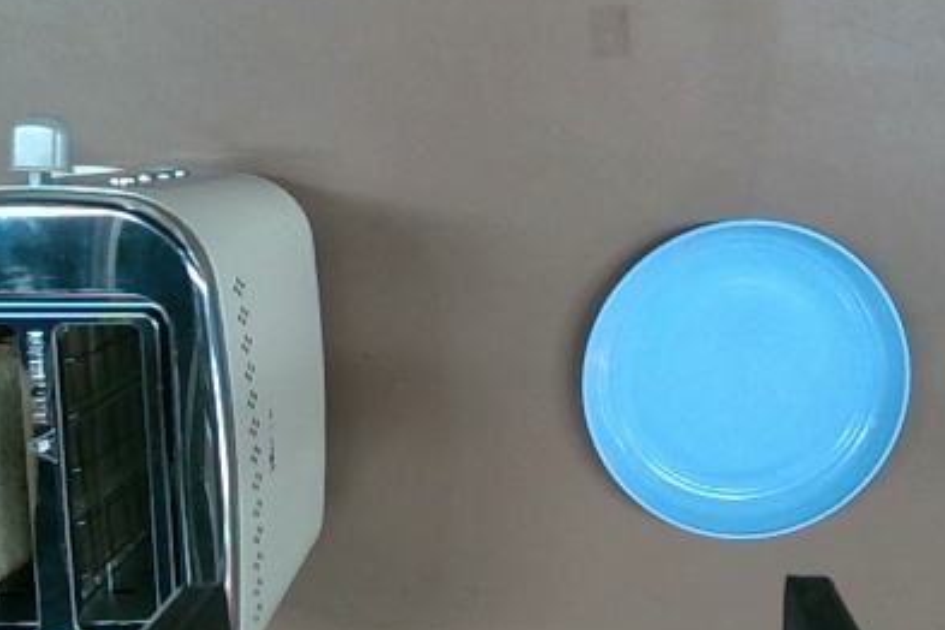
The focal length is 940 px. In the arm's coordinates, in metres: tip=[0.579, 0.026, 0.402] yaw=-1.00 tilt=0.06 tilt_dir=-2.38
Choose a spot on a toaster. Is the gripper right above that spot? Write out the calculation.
Toaster: pixel (265, 357)
Going straight down, the gripper lands at: (548, 249)
Gap right in the image: about -0.133 m
Gap up in the image: about -0.029 m
Image right, in the arm's axes = (cos(yaw), sin(yaw)) = (cos(-1.00), sin(-1.00)) = (0.540, -0.841)
Image up, in the arm's axes = (-sin(yaw), cos(yaw)) = (0.841, 0.540)
Move = gap right * image right + gap up * image up = -0.133 * (0.540, -0.841) + (-0.029) * (0.841, 0.540) = (-0.096, 0.096) m
Goal = tip + move = (0.579, 0.026) + (-0.096, 0.096) = (0.483, 0.122) m
Distance to move = sqrt((-0.096)^2 + 0.096^2) = 0.136 m
Lined up (within 0.02 m)? 0.136 >= 0.02, so no
